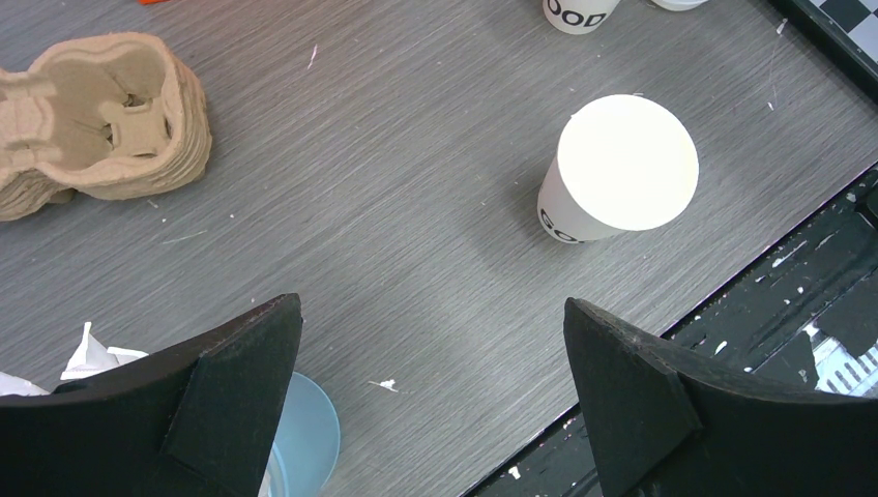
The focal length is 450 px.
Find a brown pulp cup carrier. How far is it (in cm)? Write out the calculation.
Position in the image: (105, 134)
Edges: (80, 39), (109, 199)
Size in pixels = sqrt((109 - 80)**2 + (199 - 39)**2) = 163 px
Real size ~ 11.0 cm
Depth = focal length * real size / size in pixels = 450 * 11.0 / 163 = 30.4 cm
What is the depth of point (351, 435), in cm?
34.3
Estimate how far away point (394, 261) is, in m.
0.369
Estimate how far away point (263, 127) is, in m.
0.386
